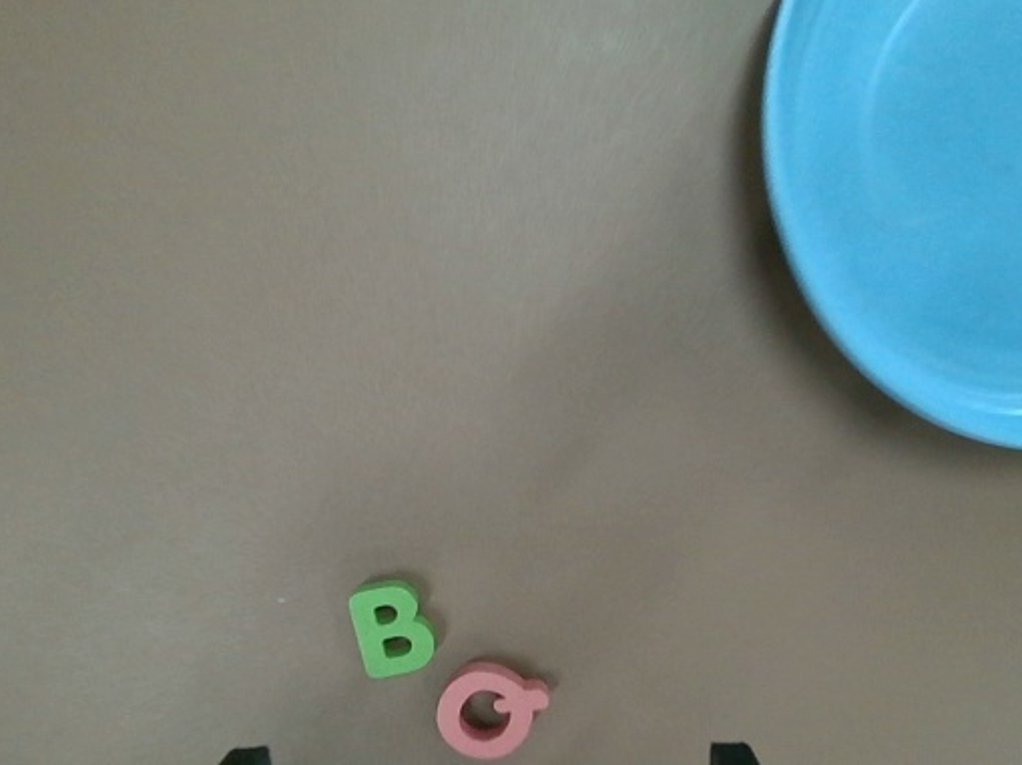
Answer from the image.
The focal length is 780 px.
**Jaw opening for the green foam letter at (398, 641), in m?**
A gripper closing on the green foam letter at (398, 641) needs an opening of about 0.023 m.

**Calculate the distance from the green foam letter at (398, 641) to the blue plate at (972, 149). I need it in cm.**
Going straight from the green foam letter at (398, 641) to the blue plate at (972, 149) covers 24.5 cm.

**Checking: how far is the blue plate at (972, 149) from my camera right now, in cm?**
The z-distance from the camera to the blue plate at (972, 149) is 24.1 cm.

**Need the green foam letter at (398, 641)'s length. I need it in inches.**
Lengthwise, the green foam letter at (398, 641) comes in at around 1.3 in.

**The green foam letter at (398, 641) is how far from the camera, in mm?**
The green foam letter at (398, 641) appears at a camera distance of 267 mm.

